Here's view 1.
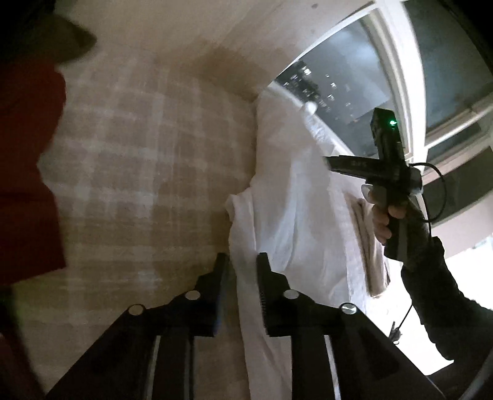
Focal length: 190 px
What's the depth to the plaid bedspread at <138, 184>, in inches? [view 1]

roughly 5.1 in

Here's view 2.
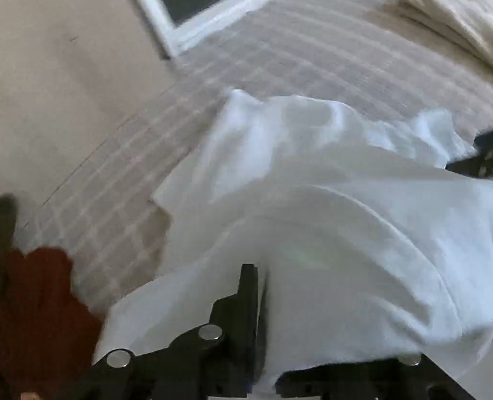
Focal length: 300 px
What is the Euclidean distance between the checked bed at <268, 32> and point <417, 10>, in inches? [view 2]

roughly 9.3 in

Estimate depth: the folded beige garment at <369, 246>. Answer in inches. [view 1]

roughly 14.7 in

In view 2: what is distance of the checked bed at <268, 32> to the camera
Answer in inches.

roughly 15.5 in

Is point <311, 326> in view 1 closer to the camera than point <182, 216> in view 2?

yes

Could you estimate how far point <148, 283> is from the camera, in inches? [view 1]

roughly 4.3 in

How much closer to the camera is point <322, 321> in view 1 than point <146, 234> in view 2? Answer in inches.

8.8 in

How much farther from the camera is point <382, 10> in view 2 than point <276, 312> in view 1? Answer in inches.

11.2 in

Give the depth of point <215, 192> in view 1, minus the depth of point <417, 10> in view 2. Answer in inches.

-5.8 in

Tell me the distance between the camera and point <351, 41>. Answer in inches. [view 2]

roughly 13.3 in

